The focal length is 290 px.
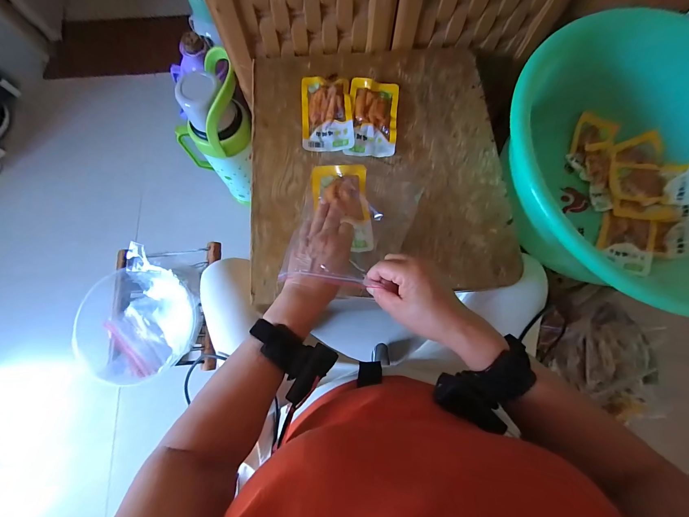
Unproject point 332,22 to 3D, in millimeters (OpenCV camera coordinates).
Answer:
(-19, -392, 484)

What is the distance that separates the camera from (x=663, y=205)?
54.7 cm

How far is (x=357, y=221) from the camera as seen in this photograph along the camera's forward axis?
42.8cm

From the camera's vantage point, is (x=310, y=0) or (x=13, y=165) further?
(x=13, y=165)

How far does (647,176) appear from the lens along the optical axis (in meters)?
0.558

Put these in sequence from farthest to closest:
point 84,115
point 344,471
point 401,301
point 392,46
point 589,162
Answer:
point 84,115
point 589,162
point 392,46
point 401,301
point 344,471

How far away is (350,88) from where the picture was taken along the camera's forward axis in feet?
1.613

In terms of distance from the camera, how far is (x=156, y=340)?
618mm

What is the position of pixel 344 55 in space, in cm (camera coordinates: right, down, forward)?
(0.1, -36.5, 52.3)

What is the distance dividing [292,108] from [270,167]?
117 millimetres

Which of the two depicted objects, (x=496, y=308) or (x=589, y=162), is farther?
(x=589, y=162)

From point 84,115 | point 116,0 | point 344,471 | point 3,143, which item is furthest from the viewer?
point 116,0

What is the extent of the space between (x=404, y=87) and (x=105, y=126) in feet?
4.760

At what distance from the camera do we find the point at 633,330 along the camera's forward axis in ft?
2.403

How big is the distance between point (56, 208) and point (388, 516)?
184.3 centimetres

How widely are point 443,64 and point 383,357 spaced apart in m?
0.686

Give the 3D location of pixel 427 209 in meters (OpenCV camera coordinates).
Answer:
(0.128, -0.075, 0.445)

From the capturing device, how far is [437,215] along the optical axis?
0.443 m

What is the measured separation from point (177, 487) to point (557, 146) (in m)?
0.798

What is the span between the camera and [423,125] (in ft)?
1.589

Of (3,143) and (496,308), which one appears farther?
(3,143)

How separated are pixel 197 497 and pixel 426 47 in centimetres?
69.7

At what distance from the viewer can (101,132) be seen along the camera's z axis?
1316 mm
